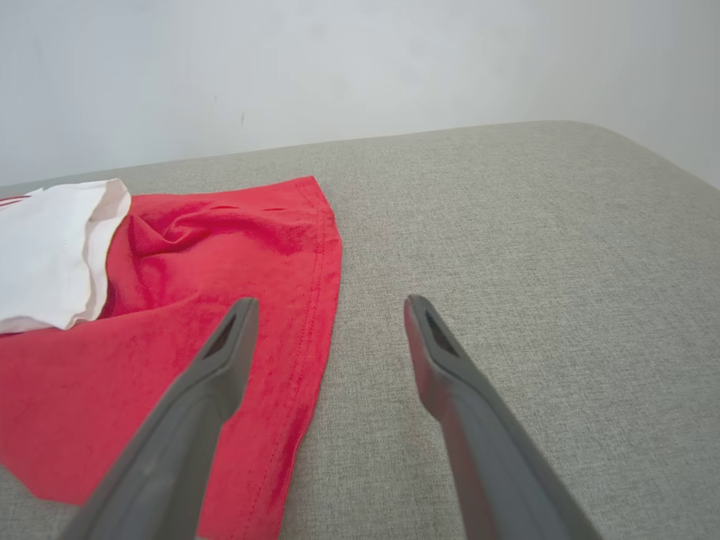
Please report the distance between the lens and point 228,278. Give it in inches. -> 8.0
I need to know which is nearer the camera, point 448,293 or point 528,170. -> point 448,293
Looking at this photo, is point 127,28 or point 219,169 farther from where the picture was taken? -> point 127,28
Give me the range from the camera to point 667,400. Give it in inches. -> 6.5
Along the viewing direction, how far away is point 663,473? Give it in inches. -> 5.7
Please estimate how far point 663,473 lies from point 448,293. Give it in inches. -> 4.9
Give me the direct distance from point 528,170 to point 228,278. Give it in inches. -> 10.8
